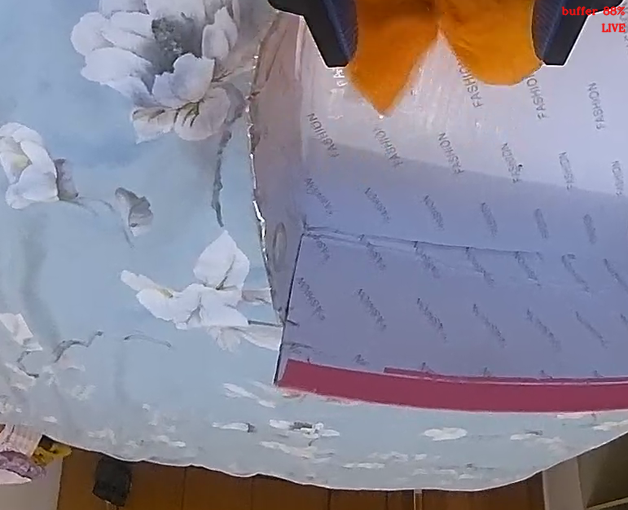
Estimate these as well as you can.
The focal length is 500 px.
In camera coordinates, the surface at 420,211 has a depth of 22.9 centimetres.
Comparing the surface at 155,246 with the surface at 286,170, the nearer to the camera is the surface at 286,170.
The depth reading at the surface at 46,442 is 186.8 centimetres.
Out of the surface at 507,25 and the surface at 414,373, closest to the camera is the surface at 507,25.
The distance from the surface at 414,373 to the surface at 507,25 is 13.6 centimetres.
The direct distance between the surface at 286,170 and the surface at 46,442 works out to 222.8 centimetres.
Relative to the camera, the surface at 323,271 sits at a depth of 22.9 centimetres.
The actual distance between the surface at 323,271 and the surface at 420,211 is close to 5.3 centimetres.
